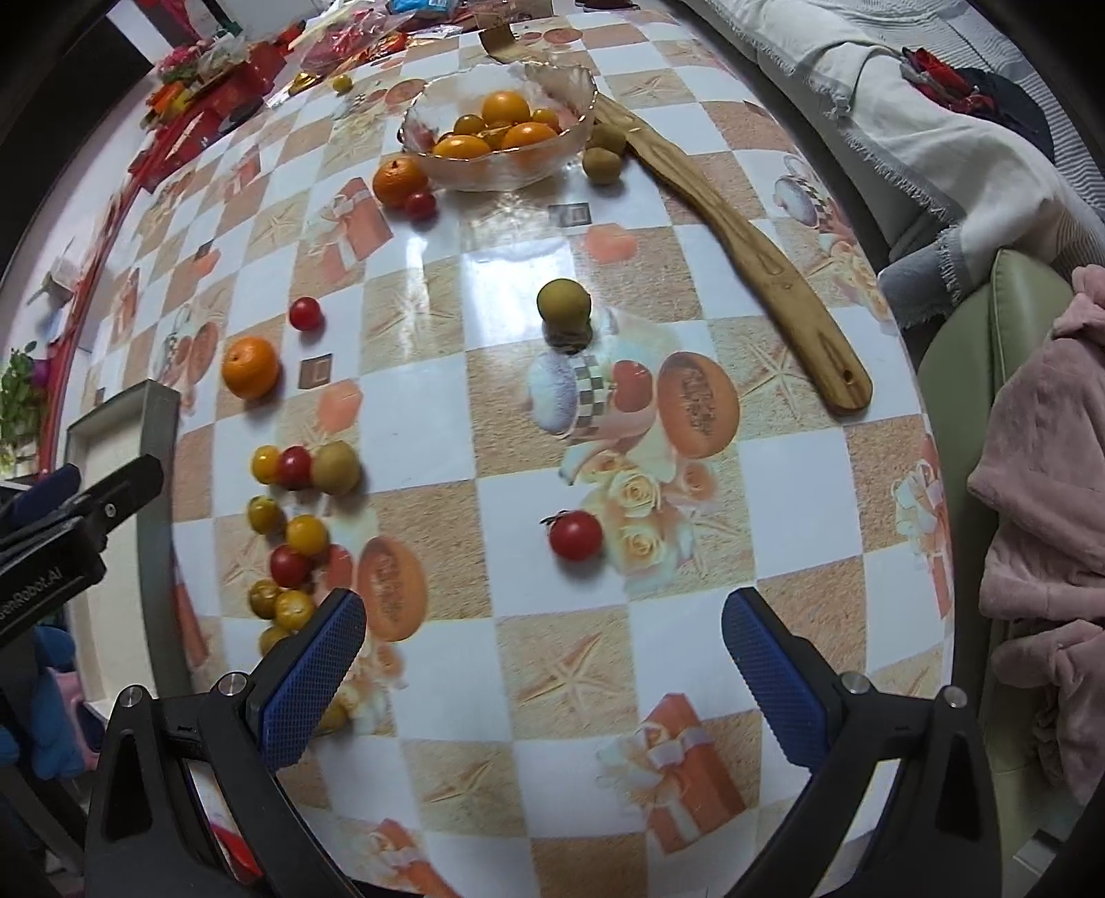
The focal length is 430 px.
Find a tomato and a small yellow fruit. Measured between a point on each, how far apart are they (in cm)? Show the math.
Tomato: pixel (573, 531), depth ≈ 17.4 cm
Small yellow fruit: pixel (304, 535), depth ≈ 19.1 cm
Difference in the image plane ≈ 13.4 cm
Depth difference = 19.1 − 17.4 = 1.7 cm
Total distance = √(difference in the image plane² + depth difference²) = √(13.4² + 1.7²) = 13.5 cm
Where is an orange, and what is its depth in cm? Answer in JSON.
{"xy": [251, 362], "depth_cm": 20.1}
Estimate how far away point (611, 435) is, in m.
0.196
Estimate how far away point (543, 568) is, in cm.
19.1
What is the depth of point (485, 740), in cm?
18.1
